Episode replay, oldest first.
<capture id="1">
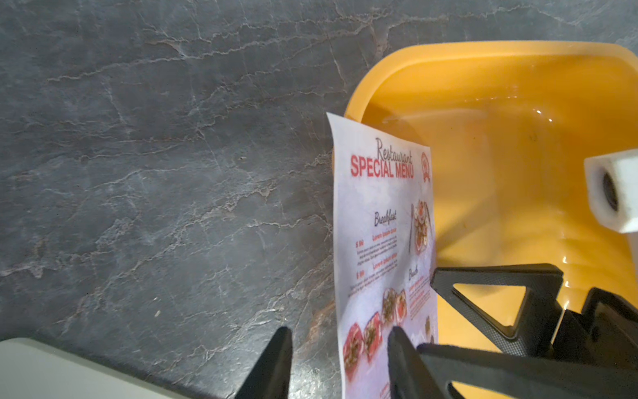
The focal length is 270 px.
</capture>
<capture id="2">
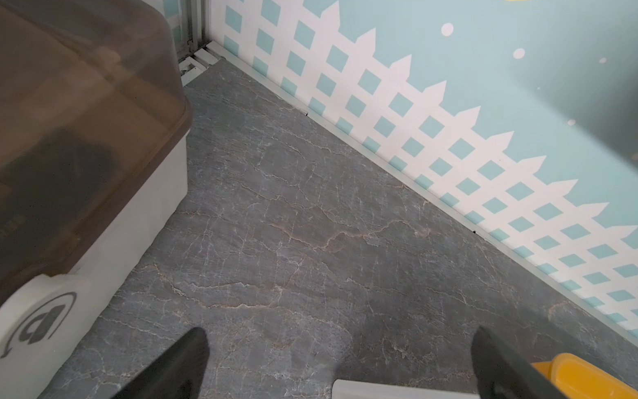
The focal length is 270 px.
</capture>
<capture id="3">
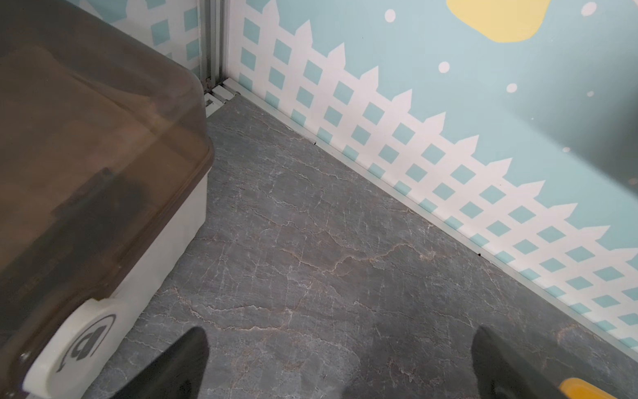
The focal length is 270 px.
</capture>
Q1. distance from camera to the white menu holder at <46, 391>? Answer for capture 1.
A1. 162 millimetres

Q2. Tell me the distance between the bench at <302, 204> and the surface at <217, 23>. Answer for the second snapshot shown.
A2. 333 millimetres

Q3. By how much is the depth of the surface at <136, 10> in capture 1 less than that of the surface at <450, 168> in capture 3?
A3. 290 millimetres

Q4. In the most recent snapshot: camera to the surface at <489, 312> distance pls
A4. 442 millimetres

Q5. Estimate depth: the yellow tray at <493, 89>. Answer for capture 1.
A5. 205 millimetres

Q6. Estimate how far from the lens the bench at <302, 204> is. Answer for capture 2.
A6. 393 millimetres

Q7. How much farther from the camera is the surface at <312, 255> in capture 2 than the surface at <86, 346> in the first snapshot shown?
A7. 198 millimetres

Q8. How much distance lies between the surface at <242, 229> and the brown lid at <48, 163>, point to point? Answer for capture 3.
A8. 248 millimetres

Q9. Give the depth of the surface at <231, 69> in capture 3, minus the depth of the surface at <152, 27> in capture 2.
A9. 366 millimetres

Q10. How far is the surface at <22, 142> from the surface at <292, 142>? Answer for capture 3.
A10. 362 millimetres

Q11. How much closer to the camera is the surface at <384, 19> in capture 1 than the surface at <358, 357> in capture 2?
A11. 129 millimetres

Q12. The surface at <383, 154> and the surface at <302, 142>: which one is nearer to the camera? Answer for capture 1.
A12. the surface at <383, 154>

